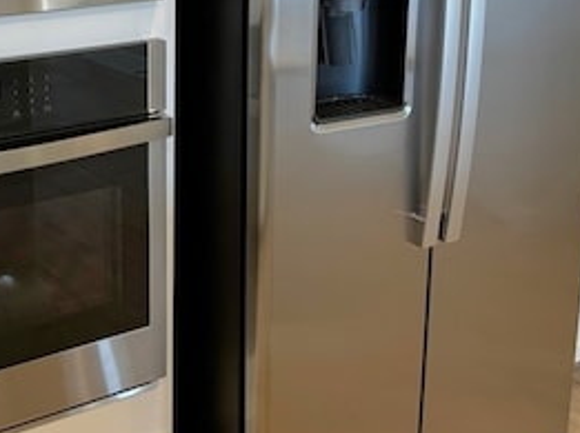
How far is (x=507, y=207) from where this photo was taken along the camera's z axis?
227cm

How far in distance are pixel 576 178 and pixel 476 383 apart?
0.50 m

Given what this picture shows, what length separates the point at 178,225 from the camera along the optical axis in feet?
7.05

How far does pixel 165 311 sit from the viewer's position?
2056mm

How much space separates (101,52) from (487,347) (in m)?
1.12

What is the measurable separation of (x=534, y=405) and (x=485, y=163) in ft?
2.25

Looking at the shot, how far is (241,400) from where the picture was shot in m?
2.11

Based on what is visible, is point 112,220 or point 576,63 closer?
point 112,220

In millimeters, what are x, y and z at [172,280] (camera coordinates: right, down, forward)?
(-230, 125, 2045)

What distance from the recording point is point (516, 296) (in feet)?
7.81

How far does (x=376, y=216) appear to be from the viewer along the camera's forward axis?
2.05m

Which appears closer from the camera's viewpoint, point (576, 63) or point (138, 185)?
point (138, 185)

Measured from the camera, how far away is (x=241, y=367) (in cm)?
208

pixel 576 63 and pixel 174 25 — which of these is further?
pixel 576 63

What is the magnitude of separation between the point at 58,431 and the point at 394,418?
708mm

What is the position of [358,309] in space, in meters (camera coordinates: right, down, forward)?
(0.13, 0.18, 2.11)

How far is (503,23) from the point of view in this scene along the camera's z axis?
207 cm

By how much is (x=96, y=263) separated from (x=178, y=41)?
0.46 metres

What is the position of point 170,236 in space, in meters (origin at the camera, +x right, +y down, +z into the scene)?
(-0.23, 0.04, 2.00)

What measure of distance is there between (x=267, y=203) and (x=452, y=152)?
39 cm

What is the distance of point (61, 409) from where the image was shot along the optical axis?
197cm
